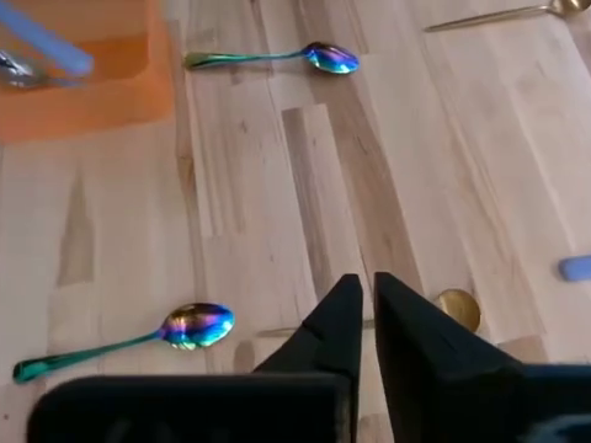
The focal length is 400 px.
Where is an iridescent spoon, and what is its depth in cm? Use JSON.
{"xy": [200, 324], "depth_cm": 31.4}
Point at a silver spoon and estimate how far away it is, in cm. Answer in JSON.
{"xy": [590, 266], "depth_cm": 33.2}
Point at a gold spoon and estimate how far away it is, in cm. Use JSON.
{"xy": [457, 302], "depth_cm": 31.4}
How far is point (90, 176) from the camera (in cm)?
36.6
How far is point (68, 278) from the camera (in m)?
0.34
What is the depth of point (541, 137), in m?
0.38
